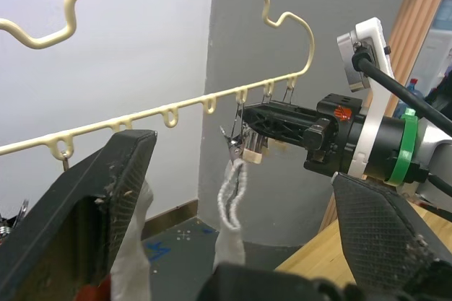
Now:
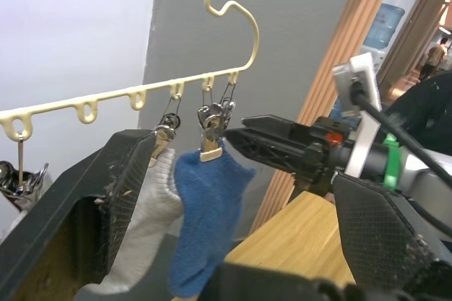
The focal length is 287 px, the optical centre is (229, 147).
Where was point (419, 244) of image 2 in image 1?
on the gripper
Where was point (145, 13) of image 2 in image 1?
[203, 30]
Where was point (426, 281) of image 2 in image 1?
on the gripper
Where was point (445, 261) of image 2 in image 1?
on the gripper
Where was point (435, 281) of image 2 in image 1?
on the gripper
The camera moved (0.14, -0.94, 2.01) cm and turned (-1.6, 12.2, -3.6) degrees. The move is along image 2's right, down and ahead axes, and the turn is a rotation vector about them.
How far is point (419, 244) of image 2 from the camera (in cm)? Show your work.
Match in image 1: it moves with the camera, so can't triangulate
Depth by eye ≈ 6.5 cm
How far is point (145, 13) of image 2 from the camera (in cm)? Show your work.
Match in image 1: (203, 30)
Lens distortion: small
With the camera's turn undone = (203, 30) rotated by (1.6, -12.2, 3.6) degrees = (147, 12)
Shift in x = 147 - 145 = 2 px, too small to triangulate
Depth by eye ≈ 88.6 cm
